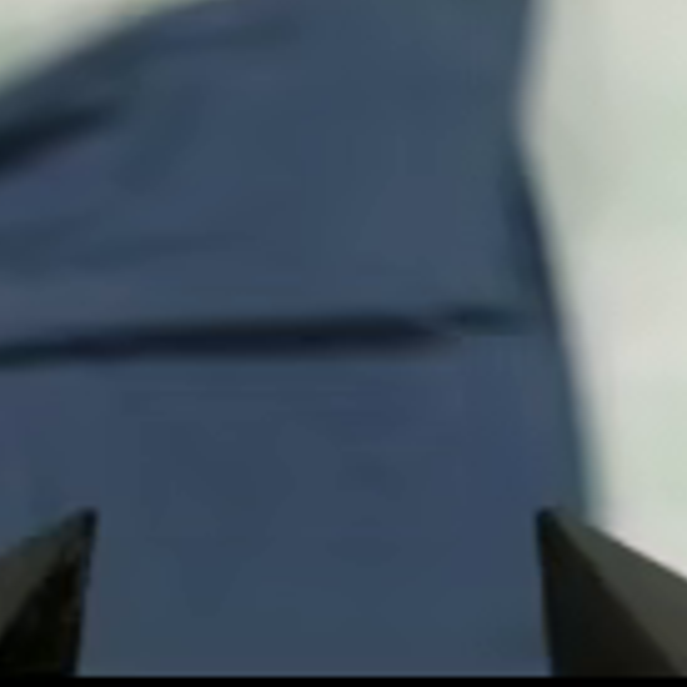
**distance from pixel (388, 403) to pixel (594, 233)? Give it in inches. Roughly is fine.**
about 3 inches

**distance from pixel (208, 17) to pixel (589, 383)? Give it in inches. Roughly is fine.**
about 6 inches

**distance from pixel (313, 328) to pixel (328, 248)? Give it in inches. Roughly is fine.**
about 1 inch

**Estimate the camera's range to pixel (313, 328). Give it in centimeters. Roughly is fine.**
about 35 centimeters

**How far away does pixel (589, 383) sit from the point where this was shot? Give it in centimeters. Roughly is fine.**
about 32 centimeters

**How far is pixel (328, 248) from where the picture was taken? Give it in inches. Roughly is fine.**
about 14 inches

